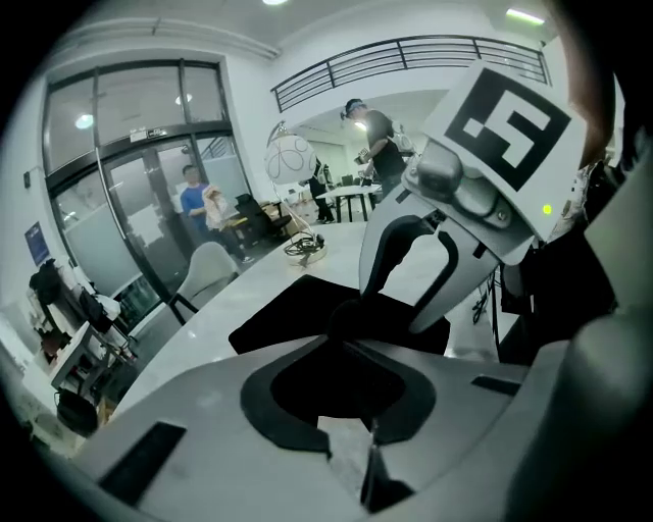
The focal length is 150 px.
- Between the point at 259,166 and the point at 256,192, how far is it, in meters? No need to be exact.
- approximately 0.6 metres
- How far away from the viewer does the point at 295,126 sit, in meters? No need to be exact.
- approximately 3.0 metres
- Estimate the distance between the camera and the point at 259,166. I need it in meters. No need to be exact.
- approximately 2.8 metres
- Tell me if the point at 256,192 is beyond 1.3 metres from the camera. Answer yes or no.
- yes
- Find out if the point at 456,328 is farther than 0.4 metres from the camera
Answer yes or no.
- no
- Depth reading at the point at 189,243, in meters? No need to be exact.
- approximately 2.1 metres
